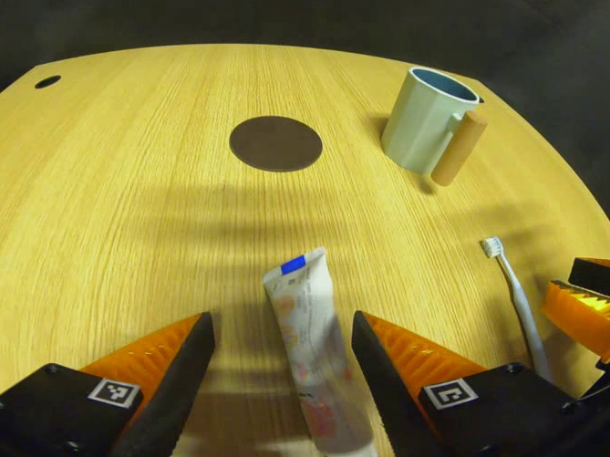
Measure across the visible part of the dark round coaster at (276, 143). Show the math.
Actual size ≈ 9.4 cm
Edges: (230, 143), (321, 143)
Size in the image = 321 − 230 = 91 px
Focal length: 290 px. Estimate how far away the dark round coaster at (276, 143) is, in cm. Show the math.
Distance = focal length × actual size ÷ size in the image = 290 × 9.4 ÷ 91 = 30.0 cm
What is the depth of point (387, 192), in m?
0.261
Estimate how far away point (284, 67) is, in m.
0.440
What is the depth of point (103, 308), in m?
0.155
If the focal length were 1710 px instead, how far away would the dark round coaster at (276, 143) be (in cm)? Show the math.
Distance = focal length × actual size ÷ size in the image = 1710 × 9.4 ÷ 91 = 176.6 cm
